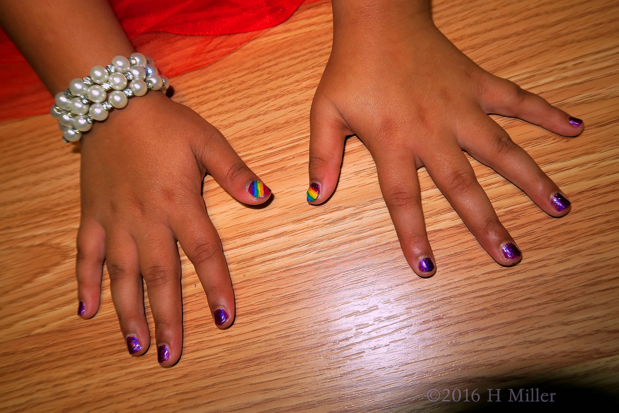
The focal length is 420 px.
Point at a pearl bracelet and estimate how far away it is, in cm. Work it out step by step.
Location: (98, 96)
Opposite edges: (58, 119), (152, 65)
Size in pixels = √((152 − 58)² + (119 − 65)²) = 108 px
True size ≈ 5.2 cm
Distance from the camera = focal length × true size ÷ size in pixels = 420 × 5.2 ÷ 108 = 20.2 cm
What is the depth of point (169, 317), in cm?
18.5
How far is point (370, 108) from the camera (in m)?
0.192
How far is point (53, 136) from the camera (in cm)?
23.4
